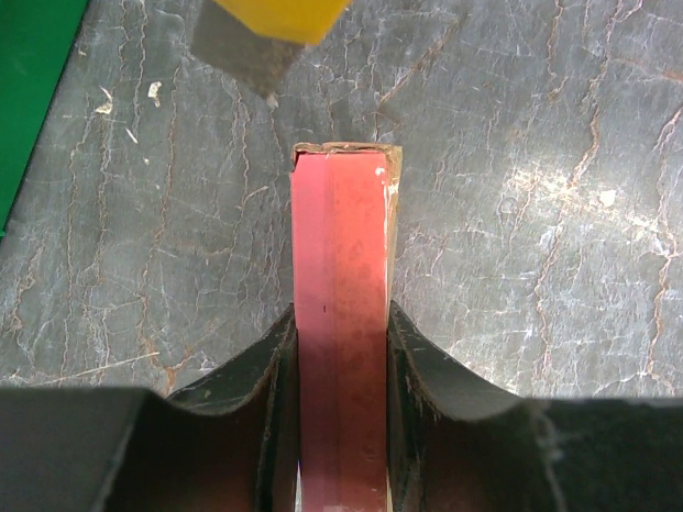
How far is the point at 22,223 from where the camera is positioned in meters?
0.210

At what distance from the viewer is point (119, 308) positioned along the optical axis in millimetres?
209

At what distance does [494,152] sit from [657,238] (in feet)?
0.254

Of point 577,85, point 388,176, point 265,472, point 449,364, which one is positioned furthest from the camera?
point 577,85

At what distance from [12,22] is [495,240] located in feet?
0.674

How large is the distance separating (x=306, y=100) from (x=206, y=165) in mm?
54

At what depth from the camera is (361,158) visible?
11.0cm

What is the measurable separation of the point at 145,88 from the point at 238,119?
0.045 m

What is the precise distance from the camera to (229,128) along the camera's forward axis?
19.3cm

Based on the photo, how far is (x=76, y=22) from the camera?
0.190 m

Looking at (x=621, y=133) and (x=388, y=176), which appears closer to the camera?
(x=388, y=176)

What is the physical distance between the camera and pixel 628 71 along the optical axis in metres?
0.171

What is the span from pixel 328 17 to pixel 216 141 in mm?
144

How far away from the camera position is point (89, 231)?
0.206 m

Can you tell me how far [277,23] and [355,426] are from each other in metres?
0.099

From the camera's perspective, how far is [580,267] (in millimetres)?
182

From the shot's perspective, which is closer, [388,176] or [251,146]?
[388,176]

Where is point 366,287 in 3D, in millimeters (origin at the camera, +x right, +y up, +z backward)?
(7, -8, -114)

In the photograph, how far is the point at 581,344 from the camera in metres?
0.185

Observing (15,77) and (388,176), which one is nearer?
(388,176)

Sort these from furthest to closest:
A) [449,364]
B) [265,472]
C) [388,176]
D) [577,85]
[577,85]
[388,176]
[449,364]
[265,472]

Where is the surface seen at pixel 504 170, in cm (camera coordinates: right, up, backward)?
(6.9, 3.6, -18.1)

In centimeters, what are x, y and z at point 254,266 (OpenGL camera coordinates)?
(-4.0, -0.5, -19.9)
